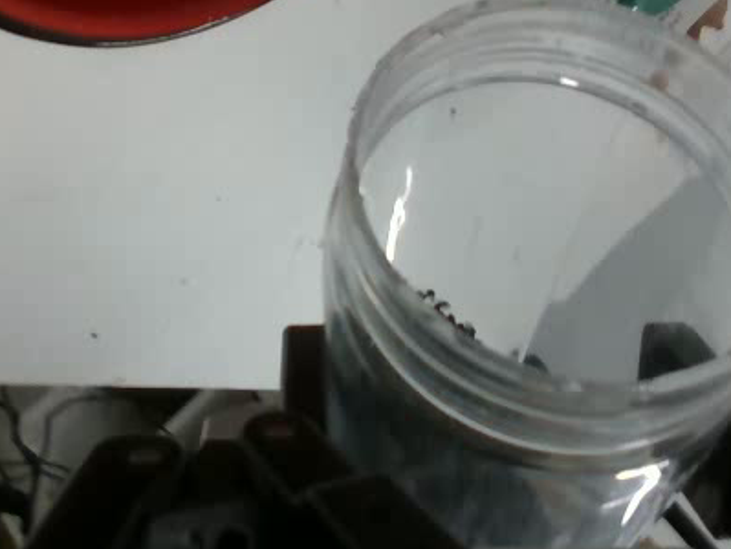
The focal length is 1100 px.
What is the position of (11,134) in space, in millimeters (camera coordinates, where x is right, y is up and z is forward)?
(-111, 44, 343)

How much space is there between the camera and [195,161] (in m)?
0.418

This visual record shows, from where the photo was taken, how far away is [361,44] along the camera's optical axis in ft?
1.412

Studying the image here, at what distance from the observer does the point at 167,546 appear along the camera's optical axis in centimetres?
13.1

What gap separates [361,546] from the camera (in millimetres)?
108

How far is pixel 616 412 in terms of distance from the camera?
14.5 centimetres

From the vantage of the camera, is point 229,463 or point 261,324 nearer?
point 229,463

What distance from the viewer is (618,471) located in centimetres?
15.4

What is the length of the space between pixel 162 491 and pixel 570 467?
0.056 metres

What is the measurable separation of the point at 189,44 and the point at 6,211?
84 millimetres

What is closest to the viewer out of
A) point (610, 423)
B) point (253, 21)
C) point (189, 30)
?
point (610, 423)

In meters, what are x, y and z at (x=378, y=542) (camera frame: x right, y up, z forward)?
(0.001, -0.026, 0.108)

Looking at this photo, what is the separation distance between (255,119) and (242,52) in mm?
40

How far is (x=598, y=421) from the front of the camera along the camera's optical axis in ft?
0.480

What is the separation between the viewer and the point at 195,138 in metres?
0.406

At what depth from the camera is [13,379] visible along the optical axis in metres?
0.454

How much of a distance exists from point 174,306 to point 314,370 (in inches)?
13.19

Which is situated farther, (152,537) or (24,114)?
(24,114)

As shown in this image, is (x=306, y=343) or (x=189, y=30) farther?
(x=189, y=30)

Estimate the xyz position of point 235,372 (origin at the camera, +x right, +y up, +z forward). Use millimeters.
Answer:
(-70, -53, 591)

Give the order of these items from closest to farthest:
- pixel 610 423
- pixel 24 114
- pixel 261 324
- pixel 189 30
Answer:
pixel 610 423, pixel 189 30, pixel 24 114, pixel 261 324

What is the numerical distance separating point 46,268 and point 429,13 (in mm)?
181

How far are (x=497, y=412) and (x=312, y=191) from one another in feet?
1.158
